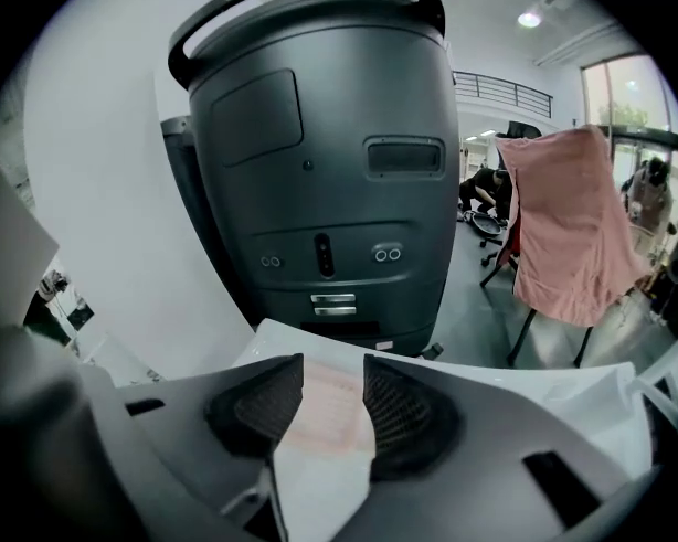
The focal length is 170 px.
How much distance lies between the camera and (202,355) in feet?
0.984

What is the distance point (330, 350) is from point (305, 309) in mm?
201

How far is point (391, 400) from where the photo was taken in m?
0.073

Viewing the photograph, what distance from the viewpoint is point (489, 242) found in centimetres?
136.0

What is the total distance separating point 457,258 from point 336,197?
53.43 inches

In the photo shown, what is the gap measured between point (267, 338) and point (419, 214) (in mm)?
312

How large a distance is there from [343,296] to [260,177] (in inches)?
11.01

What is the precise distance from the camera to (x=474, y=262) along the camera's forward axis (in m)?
1.143

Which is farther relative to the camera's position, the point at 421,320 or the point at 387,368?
the point at 421,320

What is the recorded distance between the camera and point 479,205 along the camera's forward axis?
190.1 centimetres

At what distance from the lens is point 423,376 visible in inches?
2.55

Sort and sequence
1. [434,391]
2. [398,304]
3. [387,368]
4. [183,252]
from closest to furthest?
[434,391] < [387,368] < [183,252] < [398,304]

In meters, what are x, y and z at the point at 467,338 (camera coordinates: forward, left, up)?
(0.693, -0.653, -0.340)

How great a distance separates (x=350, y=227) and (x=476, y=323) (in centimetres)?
93.7

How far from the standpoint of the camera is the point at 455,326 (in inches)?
29.76

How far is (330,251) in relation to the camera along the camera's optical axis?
0.302m

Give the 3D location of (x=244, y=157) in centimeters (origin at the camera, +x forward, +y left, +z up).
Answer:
(22.0, 15.4, 18.7)

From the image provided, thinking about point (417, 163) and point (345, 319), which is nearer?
point (417, 163)

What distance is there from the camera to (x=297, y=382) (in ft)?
0.306

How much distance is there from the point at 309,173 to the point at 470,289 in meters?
1.173

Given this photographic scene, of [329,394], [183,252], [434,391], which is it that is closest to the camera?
[434,391]

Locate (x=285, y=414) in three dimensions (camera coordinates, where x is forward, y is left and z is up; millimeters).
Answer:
(76, 30, -83)

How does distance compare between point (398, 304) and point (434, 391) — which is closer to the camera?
point (434, 391)
